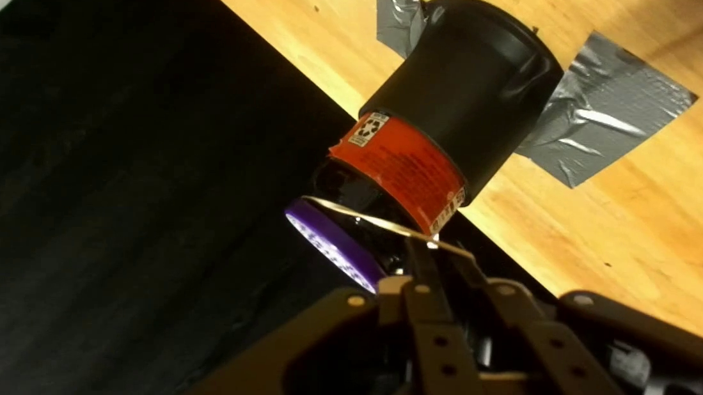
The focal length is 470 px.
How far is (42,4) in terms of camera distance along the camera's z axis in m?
0.793

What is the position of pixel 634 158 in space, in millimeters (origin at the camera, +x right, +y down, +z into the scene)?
(145, -20, 241)

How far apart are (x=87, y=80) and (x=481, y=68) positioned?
786 mm

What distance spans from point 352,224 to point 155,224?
2.333 ft

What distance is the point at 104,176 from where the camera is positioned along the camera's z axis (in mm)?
823

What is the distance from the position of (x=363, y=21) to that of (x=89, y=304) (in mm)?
741

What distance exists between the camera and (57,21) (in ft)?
2.626

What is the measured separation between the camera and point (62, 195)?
2.636 ft

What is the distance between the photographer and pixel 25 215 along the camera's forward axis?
2.582 ft

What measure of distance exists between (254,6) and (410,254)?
1.294ft

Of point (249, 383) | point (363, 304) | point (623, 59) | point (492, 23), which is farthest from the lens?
point (492, 23)

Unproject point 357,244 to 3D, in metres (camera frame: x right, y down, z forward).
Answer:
(0.003, 0.023, 0.230)

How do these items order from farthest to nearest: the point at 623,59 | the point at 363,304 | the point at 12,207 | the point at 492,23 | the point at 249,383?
the point at 12,207, the point at 492,23, the point at 623,59, the point at 363,304, the point at 249,383

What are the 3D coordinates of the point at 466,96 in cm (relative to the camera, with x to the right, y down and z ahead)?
(5.9, -5.1, 24.0)

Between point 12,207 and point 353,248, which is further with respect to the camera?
point 12,207

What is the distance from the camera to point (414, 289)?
127 millimetres

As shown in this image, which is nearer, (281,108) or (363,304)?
(363,304)

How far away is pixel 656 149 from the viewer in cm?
22.4

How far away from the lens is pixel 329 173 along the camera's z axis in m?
0.240

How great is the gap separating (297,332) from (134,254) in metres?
0.826

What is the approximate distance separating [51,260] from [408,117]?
31.20 inches

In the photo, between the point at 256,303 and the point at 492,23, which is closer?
the point at 492,23

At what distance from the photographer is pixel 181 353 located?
0.861 metres
